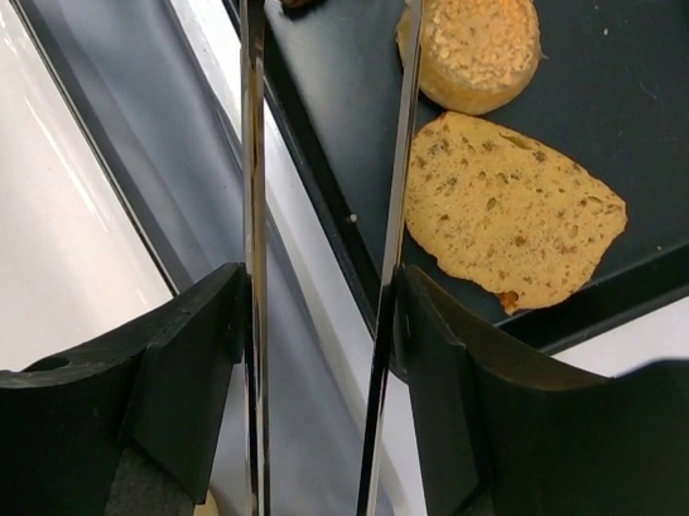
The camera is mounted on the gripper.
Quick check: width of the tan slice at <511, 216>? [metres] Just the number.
0.075
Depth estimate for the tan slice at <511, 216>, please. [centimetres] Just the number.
23.9
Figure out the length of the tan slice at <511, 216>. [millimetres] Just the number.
108
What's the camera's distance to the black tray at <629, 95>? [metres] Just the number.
0.258
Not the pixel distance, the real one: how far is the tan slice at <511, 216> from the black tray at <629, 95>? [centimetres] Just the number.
9.6
